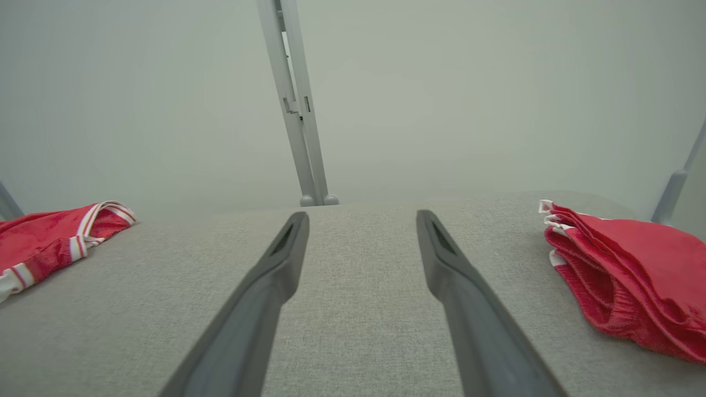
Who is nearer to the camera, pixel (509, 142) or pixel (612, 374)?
Pixel (612, 374).
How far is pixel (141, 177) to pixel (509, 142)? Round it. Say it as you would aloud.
One hundred centimetres.
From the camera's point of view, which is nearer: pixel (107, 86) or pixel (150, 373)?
Pixel (150, 373).
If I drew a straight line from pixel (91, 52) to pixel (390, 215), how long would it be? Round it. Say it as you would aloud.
Eighty-one centimetres.
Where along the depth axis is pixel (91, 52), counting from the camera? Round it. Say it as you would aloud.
Sixty-two centimetres.
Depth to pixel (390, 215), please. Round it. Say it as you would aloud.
Thirty-nine centimetres.
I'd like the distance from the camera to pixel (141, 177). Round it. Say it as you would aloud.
Seventy-seven centimetres.
